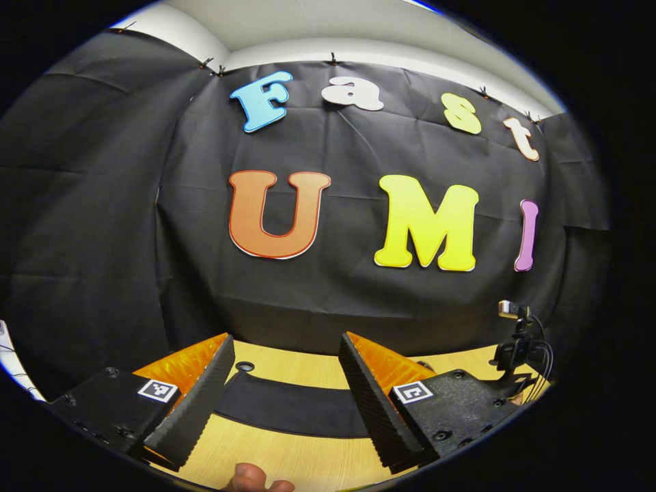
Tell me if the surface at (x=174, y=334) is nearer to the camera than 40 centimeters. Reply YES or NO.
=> NO
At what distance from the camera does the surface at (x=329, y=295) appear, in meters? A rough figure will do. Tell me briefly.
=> The range from the camera to the surface at (x=329, y=295) is 0.60 meters.
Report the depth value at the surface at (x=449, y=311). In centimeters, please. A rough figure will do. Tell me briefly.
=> Along the camera's viewing axis, the surface at (x=449, y=311) is 60 centimeters out.
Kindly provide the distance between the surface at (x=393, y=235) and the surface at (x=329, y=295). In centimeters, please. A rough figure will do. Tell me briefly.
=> As the crow flies, the surface at (x=393, y=235) to the surface at (x=329, y=295) is 26 centimeters.
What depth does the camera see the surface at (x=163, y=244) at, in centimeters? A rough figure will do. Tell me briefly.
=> The surface at (x=163, y=244) lies at roughly 58 centimeters from the camera.
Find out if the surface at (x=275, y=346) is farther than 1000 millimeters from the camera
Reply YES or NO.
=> NO
